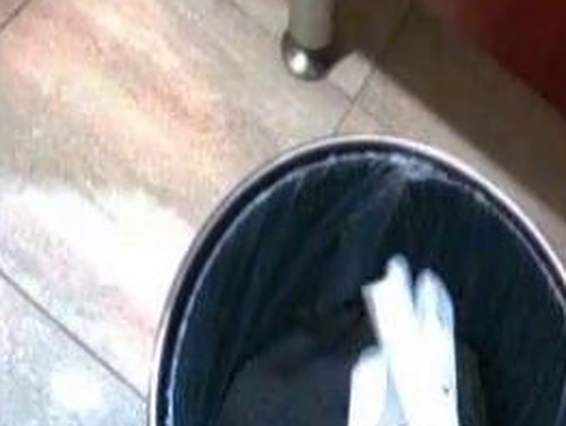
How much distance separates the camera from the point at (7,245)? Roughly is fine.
The point at (7,245) is at a depth of 660 millimetres.
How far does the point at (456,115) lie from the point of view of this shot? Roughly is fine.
From the lens, the point at (456,115) is about 735 millimetres away.
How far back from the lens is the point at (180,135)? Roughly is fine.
The estimated depth of the point at (180,135) from the camera is 710 millimetres.
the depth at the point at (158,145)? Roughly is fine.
From where the picture was taken, the point at (158,145) is about 705 millimetres away.
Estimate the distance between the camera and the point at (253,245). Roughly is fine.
The estimated depth of the point at (253,245) from the camera is 412 millimetres.
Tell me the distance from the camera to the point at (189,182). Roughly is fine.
Relative to the camera, the point at (189,182) sits at a depth of 693 millimetres.
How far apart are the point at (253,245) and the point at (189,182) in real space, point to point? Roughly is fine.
The point at (253,245) and the point at (189,182) are 291 millimetres apart.
